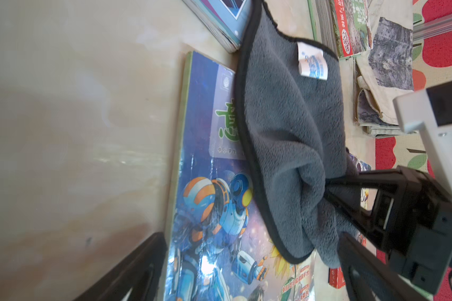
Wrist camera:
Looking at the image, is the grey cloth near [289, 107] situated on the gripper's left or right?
right

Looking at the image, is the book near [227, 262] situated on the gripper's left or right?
left

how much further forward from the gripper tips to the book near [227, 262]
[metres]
0.017

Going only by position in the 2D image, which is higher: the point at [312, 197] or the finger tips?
the point at [312, 197]

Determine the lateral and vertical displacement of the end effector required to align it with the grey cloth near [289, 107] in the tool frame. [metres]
0.033 to the right / 0.040 up

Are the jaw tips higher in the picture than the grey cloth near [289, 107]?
no

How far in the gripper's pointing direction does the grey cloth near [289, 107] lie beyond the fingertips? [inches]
3.6

